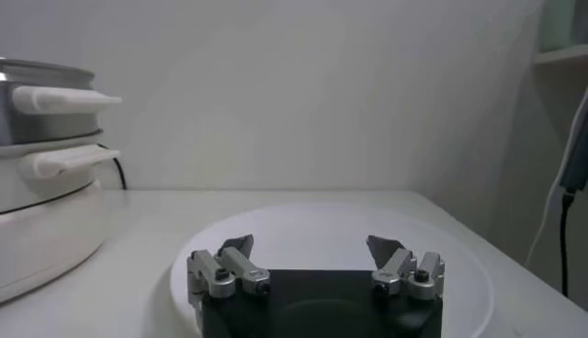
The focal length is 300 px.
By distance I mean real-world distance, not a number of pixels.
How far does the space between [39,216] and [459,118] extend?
2.296 ft

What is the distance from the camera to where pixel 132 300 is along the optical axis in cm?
29.1

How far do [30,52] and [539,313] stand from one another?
2.949ft

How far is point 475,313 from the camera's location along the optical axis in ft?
0.786

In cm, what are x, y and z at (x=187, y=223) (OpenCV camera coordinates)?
(-17.3, 8.4, 47.5)

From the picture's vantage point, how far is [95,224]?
0.371 meters

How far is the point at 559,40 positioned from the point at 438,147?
0.925ft

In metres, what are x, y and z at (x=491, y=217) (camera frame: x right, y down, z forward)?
(0.449, 0.108, 0.688)

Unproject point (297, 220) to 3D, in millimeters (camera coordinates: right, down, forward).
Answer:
(0, 76, 454)

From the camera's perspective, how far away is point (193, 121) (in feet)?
2.026

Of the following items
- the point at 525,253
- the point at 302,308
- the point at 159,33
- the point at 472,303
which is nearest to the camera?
the point at 302,308

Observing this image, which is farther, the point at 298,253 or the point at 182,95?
the point at 182,95

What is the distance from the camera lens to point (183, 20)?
0.571 m

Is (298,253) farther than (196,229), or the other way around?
(196,229)

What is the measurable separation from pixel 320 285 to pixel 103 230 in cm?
36.1

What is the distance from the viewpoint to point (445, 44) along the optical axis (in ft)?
1.928

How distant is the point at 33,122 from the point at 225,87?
1.176 feet

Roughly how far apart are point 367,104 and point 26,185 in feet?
1.774

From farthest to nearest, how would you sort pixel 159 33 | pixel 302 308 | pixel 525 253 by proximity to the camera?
pixel 525 253
pixel 159 33
pixel 302 308

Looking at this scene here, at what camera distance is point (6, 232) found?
274 millimetres

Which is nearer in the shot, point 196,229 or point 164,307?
point 164,307

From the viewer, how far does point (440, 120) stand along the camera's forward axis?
62.8 cm

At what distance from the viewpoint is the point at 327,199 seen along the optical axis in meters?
0.597
